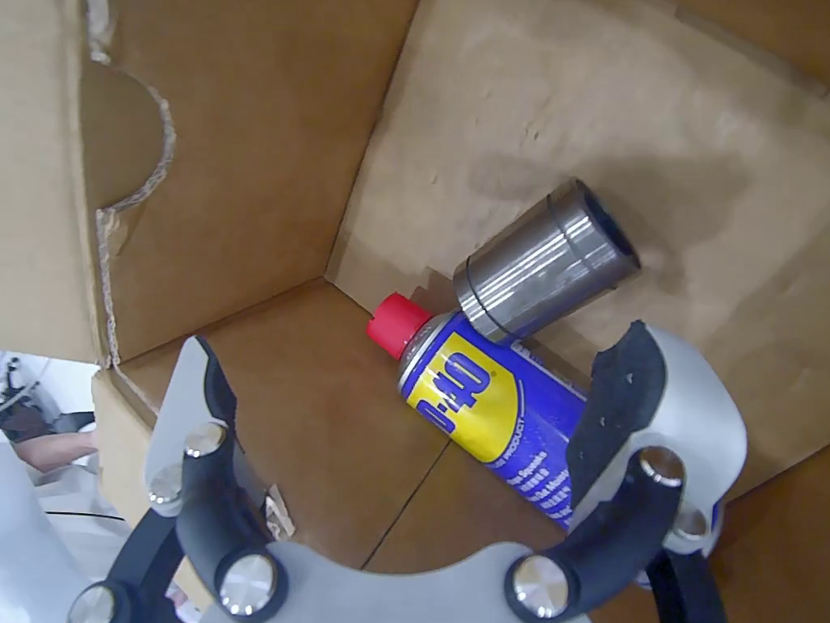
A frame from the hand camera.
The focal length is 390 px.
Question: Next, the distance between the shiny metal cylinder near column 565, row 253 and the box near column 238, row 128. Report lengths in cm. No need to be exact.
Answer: ~14 cm

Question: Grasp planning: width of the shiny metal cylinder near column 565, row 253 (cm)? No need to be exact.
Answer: Around 5 cm, I'd say.

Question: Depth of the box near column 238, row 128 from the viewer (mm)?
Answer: The depth is 156 mm.

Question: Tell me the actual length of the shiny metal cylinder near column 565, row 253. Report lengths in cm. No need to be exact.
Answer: close to 8 cm

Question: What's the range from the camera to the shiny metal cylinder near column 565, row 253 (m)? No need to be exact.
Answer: Estimated at 0.16 m.

